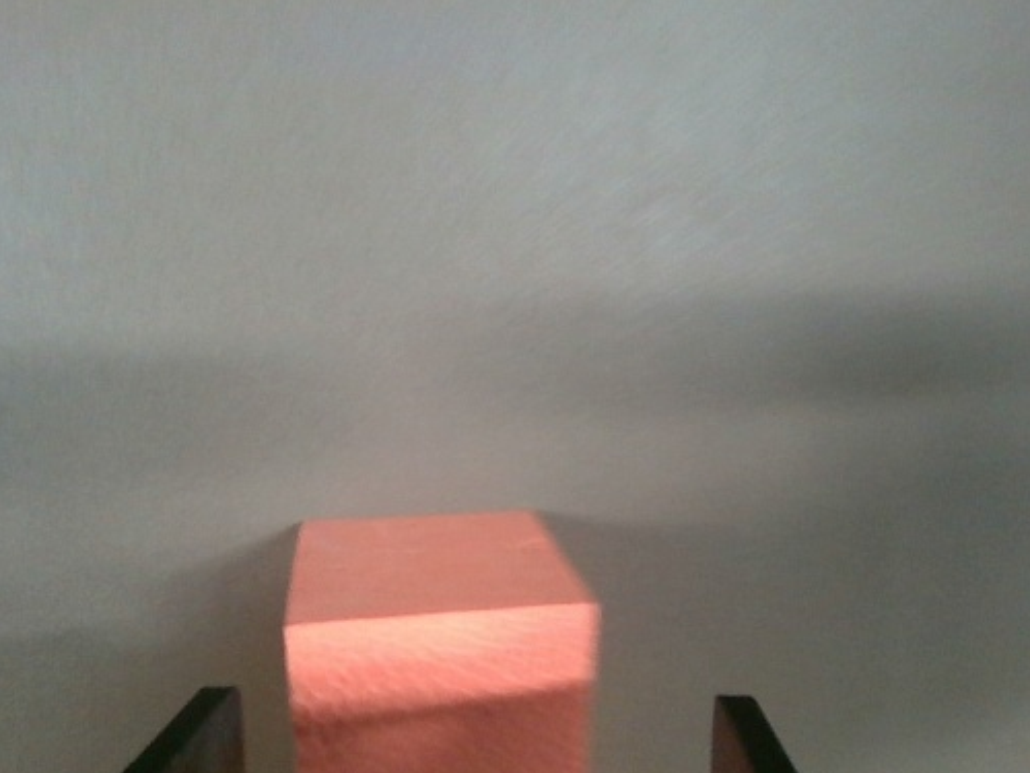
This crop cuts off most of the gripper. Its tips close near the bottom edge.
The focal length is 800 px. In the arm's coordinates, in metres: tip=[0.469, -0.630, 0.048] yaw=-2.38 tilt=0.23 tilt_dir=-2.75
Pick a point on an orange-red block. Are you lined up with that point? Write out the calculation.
Orange-red block: at (443, 722)
Spot straight below the gripper: (479, 735)
Error right in the picture ≈ -0.009 m
Error up in the picture ≈ 0.014 m
Picture right, in the arm's axes = (cos(yaw), sin(yaw)) = (cos(-2.38), sin(-2.38)) = (-0.724, -0.690)
Picture up, in the arm's axes = (-sin(yaw), cos(yaw)) = (0.690, -0.724)
Move = error right × picture right + error up × picture up = -0.009 × (-0.724, -0.690) + 0.014 × (0.690, -0.724) = (0.016, -0.004) m
New position = tip + move = (0.469, -0.630) + (0.016, -0.004) = (0.485, -0.634) m
Distance to move = √(0.016² + (-0.004)²) = 0.016 m
Lined up (within 0.02 m)? 0.016 < 0.02, so yes
